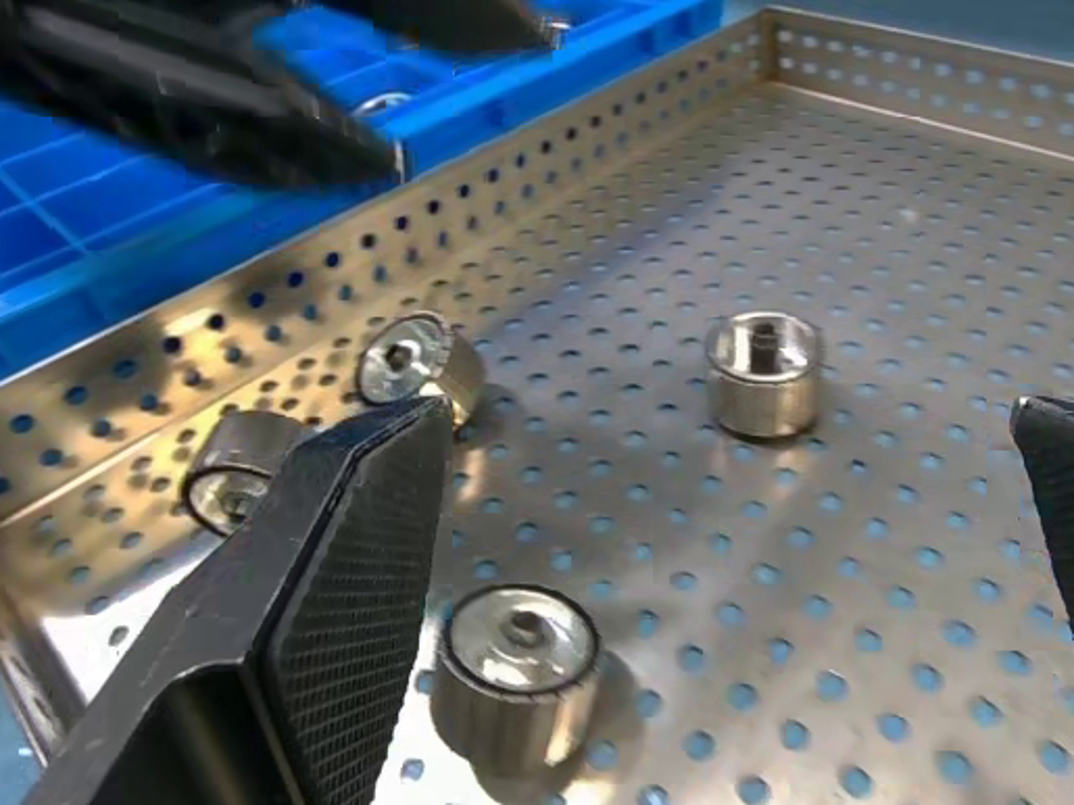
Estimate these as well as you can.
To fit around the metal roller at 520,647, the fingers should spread 1.3in.
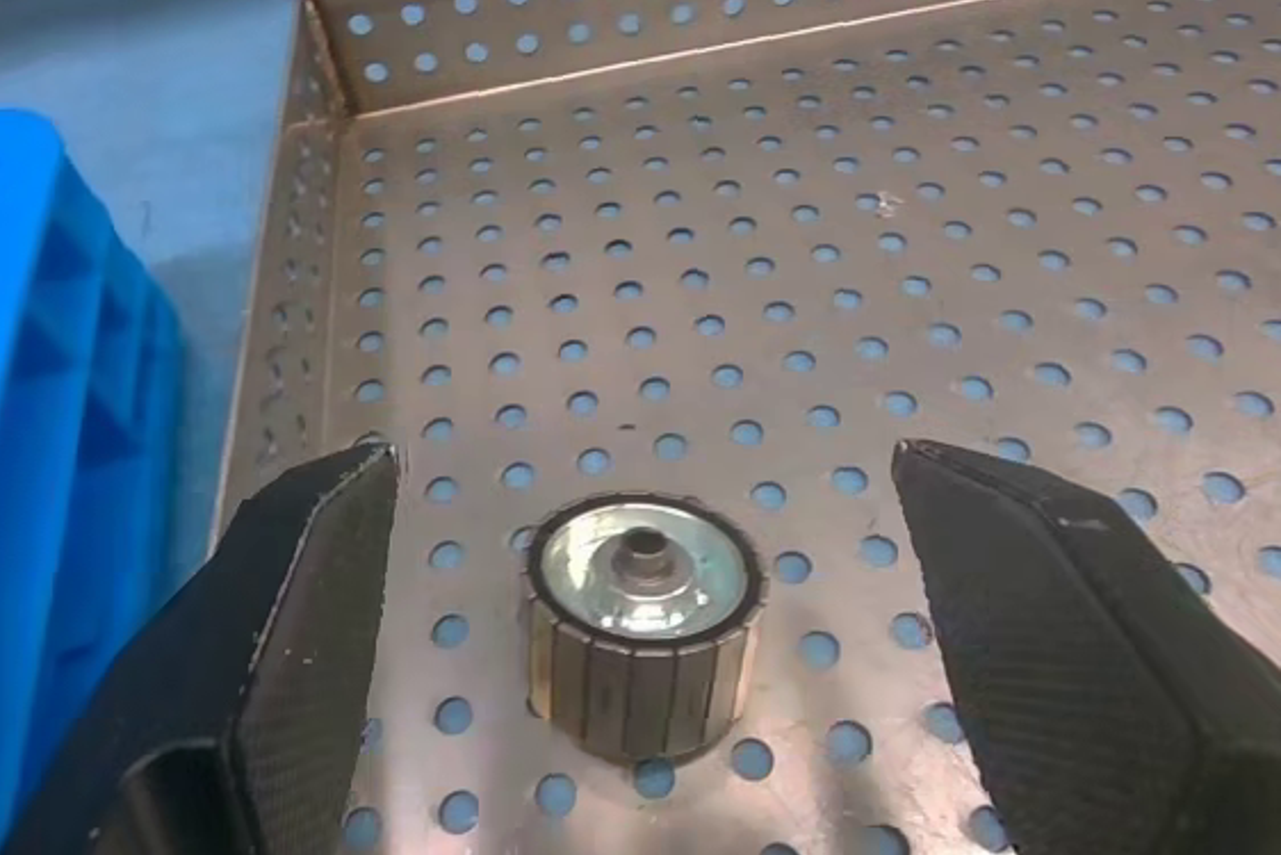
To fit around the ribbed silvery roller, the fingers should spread 1.3in.
